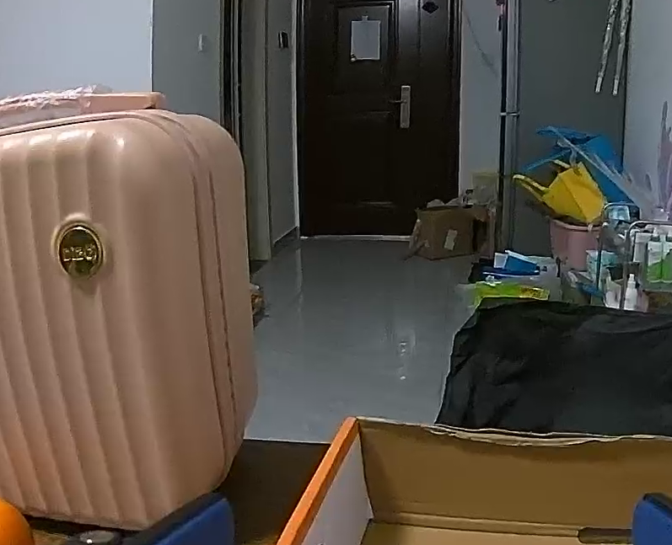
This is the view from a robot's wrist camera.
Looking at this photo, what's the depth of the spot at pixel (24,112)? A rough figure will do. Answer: about 0.4 m
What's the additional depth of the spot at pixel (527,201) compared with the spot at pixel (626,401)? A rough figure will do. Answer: about 1.7 m
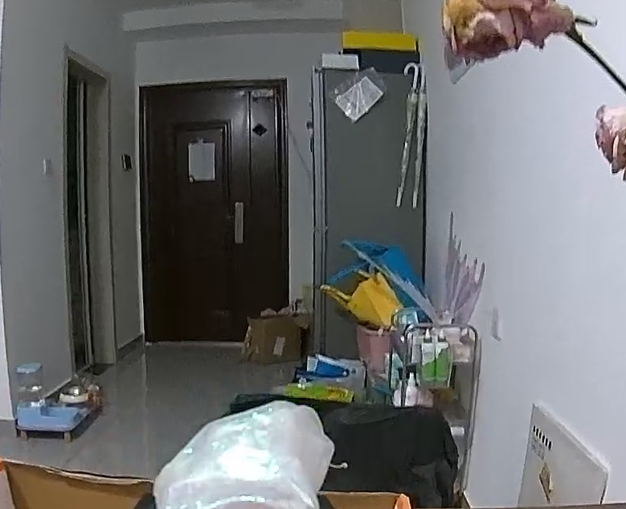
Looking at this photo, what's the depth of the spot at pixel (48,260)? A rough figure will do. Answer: about 3.1 m
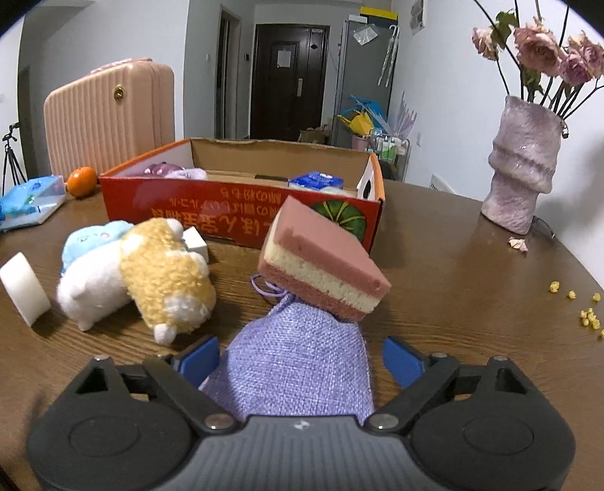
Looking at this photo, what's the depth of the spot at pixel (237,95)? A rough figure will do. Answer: about 3.4 m
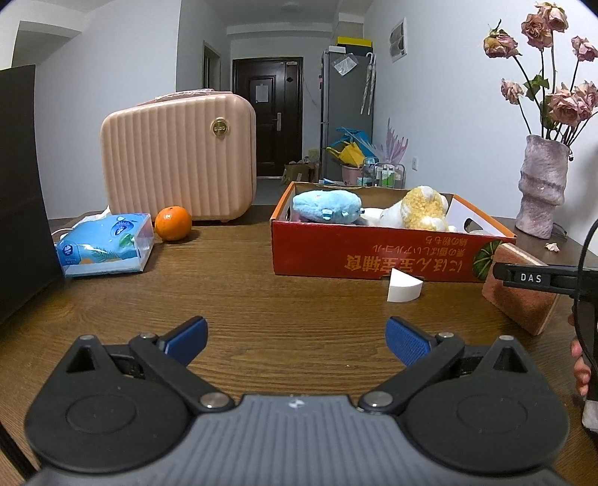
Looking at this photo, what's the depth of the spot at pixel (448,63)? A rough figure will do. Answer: about 1.1 m
